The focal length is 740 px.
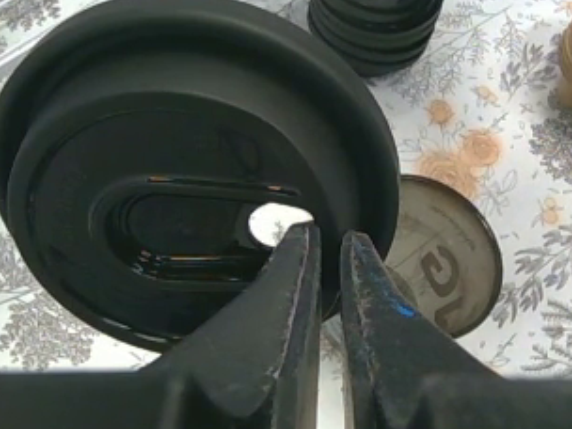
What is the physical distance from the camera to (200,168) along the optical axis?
0.143 m

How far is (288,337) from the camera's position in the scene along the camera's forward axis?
9.2 centimetres

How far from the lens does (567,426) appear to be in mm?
32

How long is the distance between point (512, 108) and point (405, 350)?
1.613 feet

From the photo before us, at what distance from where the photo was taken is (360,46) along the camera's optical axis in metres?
0.500

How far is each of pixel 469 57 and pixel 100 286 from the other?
45.4 cm

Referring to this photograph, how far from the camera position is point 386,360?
8.3 centimetres

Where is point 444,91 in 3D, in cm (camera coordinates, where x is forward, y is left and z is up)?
(53.6, -11.8, 9.1)

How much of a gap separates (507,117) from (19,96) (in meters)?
0.449

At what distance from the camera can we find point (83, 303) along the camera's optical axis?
6.51 inches

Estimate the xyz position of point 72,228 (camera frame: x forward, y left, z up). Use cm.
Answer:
(15.4, 4.3, -0.3)

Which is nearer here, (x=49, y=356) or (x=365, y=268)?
(x=365, y=268)

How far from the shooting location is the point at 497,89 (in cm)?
54.8

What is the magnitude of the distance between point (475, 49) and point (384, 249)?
1.446 feet

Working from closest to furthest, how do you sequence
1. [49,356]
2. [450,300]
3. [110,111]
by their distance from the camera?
[110,111]
[450,300]
[49,356]

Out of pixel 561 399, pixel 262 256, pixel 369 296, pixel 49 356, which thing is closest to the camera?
pixel 561 399

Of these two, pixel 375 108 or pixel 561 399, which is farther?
pixel 375 108

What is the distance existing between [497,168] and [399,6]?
5.28 inches

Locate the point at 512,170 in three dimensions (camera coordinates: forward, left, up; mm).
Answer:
(517, -162, 31)

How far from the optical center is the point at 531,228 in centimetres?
49.7

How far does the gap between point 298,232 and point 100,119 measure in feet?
0.138

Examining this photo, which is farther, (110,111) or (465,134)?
(465,134)

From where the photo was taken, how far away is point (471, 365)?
8.3cm
